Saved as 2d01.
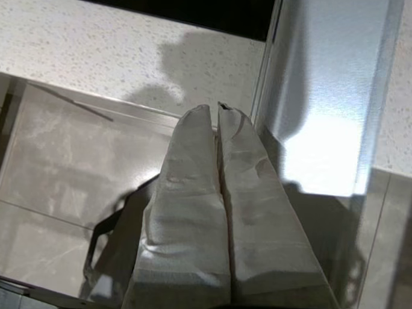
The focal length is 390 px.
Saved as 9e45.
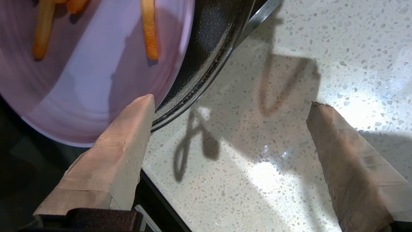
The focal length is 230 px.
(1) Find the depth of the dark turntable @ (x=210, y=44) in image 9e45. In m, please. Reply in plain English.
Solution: From the lens, the dark turntable @ (x=210, y=44) in image 9e45 is about 0.146 m away.
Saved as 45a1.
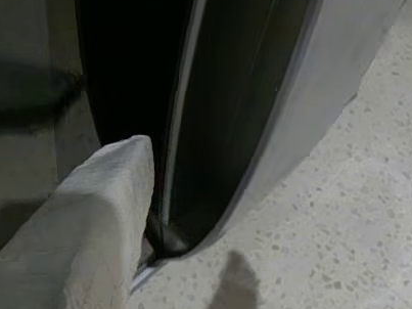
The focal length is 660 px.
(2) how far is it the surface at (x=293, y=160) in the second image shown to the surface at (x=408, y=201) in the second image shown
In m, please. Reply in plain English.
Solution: distance from the surface at (x=293, y=160) in the second image shown to the surface at (x=408, y=201) in the second image shown is roughly 0.144 m
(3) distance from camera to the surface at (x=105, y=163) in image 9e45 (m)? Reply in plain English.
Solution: The camera sees the surface at (x=105, y=163) in image 9e45 at a depth of 0.082 m.
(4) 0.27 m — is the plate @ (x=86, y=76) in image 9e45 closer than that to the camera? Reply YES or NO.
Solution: YES
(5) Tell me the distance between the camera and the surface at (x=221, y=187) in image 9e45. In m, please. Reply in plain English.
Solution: The camera sees the surface at (x=221, y=187) in image 9e45 at a depth of 0.251 m.
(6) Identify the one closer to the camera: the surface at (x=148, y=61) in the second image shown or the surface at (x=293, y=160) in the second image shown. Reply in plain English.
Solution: Checking the surface at (x=148, y=61) in the second image shown against the surface at (x=293, y=160) in the second image shown, the one with less depth is the surface at (x=148, y=61) in the second image shown.
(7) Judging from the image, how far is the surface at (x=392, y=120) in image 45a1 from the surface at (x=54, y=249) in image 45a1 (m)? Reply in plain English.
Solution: As the crow flies, the surface at (x=392, y=120) in image 45a1 to the surface at (x=54, y=249) in image 45a1 is 0.270 m.
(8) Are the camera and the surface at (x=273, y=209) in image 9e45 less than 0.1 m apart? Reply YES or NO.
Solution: NO
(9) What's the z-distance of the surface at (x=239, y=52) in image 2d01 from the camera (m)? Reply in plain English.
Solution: The surface at (x=239, y=52) in image 2d01 lies at roughly 0.417 m from the camera.
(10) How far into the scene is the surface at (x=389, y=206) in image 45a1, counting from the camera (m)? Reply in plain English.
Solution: Looking through the camera, the surface at (x=389, y=206) in image 45a1 is about 0.313 m away.
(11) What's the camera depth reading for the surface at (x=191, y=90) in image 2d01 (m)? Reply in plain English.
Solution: In camera coordinates, the surface at (x=191, y=90) in image 2d01 has a depth of 0.418 m.
